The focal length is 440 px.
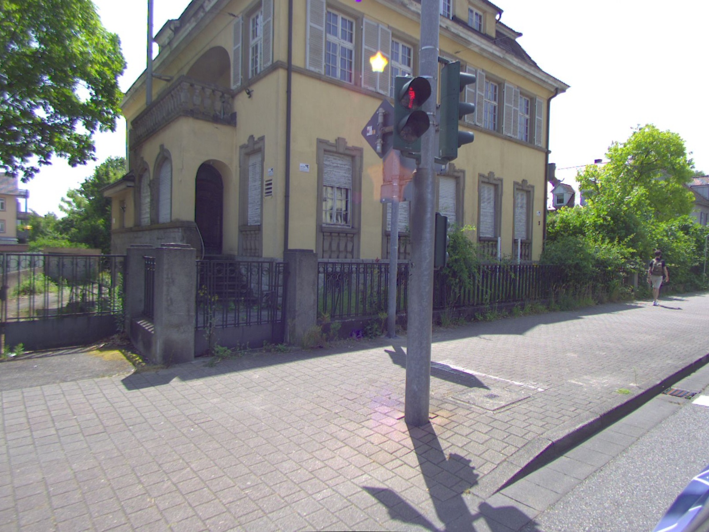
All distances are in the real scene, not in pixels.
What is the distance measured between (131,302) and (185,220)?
554cm

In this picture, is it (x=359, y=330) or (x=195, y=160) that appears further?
(x=195, y=160)

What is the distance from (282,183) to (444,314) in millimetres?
5171

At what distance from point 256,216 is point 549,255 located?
877 cm

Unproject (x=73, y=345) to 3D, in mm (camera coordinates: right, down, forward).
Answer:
(-4292, 1163, 6748)

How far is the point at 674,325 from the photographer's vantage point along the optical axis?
10.0m

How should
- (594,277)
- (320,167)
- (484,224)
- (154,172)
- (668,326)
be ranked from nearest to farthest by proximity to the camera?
(668,326), (320,167), (154,172), (594,277), (484,224)

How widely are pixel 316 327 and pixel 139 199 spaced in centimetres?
1234

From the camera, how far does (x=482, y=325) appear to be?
364 inches

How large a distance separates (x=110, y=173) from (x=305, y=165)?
3673 cm

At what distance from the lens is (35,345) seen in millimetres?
6397

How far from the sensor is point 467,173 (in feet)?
51.8

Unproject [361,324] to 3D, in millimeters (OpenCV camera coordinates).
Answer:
(118, 967, 7631)

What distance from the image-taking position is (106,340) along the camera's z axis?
23.0 ft

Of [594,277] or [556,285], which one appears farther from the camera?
[594,277]

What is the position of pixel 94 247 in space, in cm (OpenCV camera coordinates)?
(-2360, -161, 3998)

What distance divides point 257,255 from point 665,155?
1284 inches

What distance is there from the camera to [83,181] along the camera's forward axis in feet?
134

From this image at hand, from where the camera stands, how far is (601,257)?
633 inches

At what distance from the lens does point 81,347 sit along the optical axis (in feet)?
22.3

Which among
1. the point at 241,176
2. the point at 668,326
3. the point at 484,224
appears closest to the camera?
the point at 668,326

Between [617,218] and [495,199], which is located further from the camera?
[617,218]

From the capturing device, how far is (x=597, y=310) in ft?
40.1
